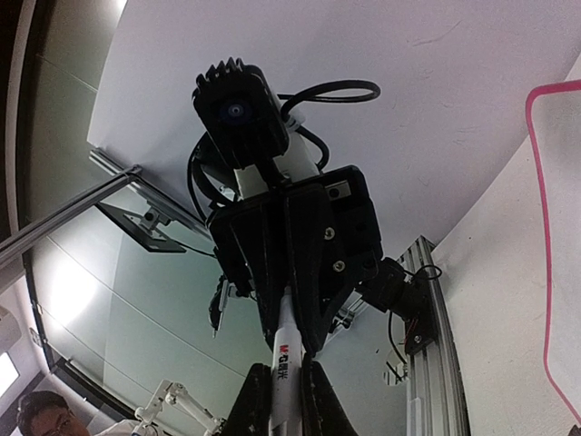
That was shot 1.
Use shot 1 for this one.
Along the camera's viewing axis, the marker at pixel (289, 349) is 4 inches out.
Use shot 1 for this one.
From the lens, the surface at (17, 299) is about 86 inches away.
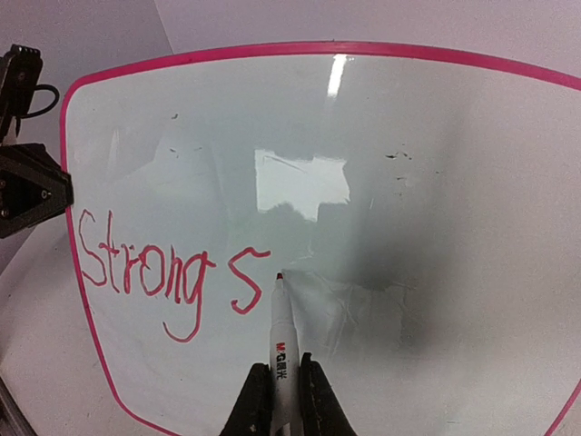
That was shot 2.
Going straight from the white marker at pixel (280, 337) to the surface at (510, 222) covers 4 inches.
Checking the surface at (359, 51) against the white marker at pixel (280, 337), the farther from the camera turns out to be the surface at (359, 51).
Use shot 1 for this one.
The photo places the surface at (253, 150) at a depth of 6 inches.
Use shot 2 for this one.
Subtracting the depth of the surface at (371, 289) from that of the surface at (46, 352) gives 7 inches.
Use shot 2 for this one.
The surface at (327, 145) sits 5 inches from the camera.
